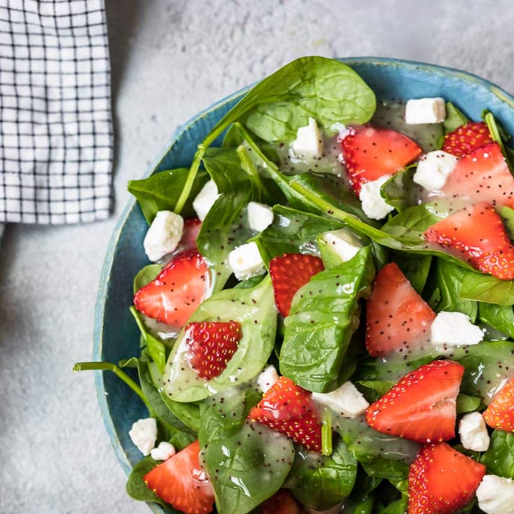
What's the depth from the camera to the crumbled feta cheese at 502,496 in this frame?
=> around 0.528 metres
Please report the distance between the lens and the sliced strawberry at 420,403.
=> around 0.516 metres
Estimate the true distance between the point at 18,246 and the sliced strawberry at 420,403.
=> around 0.209 metres
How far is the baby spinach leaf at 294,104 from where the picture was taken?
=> around 0.544 metres
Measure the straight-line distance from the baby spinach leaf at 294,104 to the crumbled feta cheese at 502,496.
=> around 0.183 metres
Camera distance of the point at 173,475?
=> around 0.548 metres
